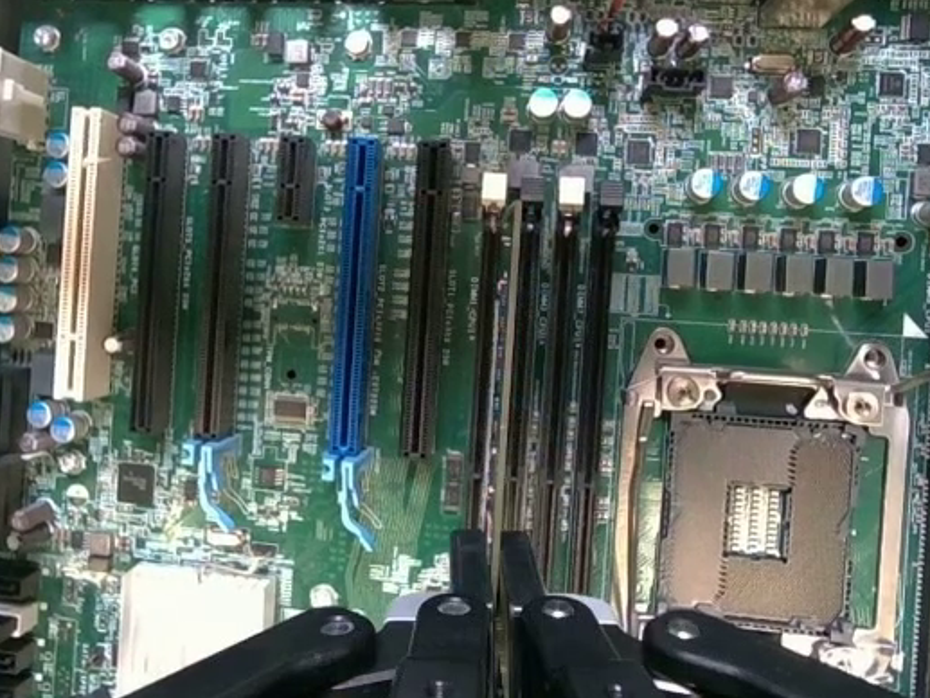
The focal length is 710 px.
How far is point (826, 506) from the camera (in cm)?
19.4
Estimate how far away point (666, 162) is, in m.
0.201
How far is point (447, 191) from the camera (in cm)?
20.2
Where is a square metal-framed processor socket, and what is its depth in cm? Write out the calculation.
Pixel: (760, 513)
Endpoints: (620, 493), (905, 513)
Size in pixels = √((905 - 620)² + (513 - 493)²) = 286 px
Real size ≈ 7.7 cm
Distance = focal length × real size / size in pixels = 710 × 7.7 / 286 = 19.1 cm
